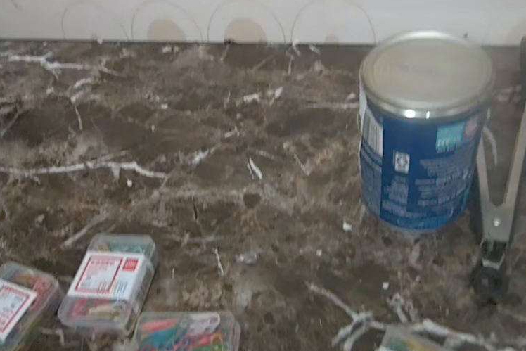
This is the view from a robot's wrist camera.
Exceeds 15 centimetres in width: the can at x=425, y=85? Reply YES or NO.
NO

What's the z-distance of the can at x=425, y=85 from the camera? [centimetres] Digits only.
29.8

